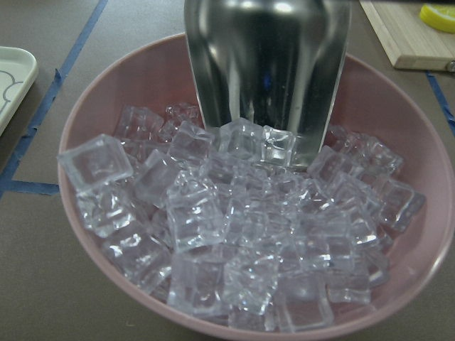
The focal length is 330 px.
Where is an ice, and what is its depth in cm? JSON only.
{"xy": [97, 163], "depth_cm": 17.5}
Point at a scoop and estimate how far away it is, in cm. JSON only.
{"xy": [254, 71], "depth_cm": 20.9}
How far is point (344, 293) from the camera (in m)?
0.165
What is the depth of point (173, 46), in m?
0.220
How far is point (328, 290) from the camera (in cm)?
16.7
